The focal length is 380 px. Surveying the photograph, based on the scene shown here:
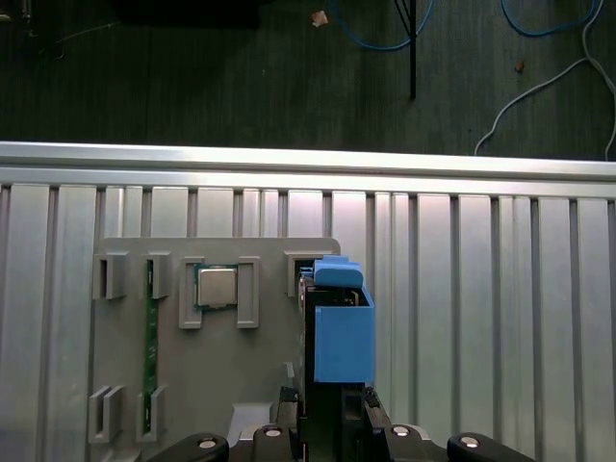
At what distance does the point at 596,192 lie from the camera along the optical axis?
36.4cm

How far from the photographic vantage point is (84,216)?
1.059 feet

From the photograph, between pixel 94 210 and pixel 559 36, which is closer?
pixel 94 210

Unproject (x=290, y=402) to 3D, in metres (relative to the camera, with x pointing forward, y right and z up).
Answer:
(0.129, -0.006, -0.057)

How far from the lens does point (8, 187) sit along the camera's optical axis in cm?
32.4

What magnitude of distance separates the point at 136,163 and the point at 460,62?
121.9 cm

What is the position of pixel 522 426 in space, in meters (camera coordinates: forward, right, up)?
(0.342, 0.195, -0.174)

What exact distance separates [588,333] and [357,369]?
0.346m

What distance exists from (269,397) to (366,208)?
185 mm

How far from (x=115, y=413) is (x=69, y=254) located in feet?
0.446

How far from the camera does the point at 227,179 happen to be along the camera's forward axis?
33.6 cm

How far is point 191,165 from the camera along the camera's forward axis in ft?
1.102

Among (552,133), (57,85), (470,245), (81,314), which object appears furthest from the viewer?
(552,133)

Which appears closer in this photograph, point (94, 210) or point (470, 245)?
point (94, 210)

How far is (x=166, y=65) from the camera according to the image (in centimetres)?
114.2

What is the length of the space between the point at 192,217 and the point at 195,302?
0.247 ft

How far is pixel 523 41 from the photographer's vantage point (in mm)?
1260

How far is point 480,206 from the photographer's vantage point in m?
0.354

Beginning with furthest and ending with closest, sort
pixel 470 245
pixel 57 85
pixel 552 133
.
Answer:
1. pixel 552 133
2. pixel 57 85
3. pixel 470 245

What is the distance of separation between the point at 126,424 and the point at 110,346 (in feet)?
0.214

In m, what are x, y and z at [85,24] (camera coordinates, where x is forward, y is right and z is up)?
(1.133, -0.673, 0.635)

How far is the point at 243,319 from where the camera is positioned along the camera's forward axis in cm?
31.6

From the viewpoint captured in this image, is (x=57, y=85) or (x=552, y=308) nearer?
(x=552, y=308)
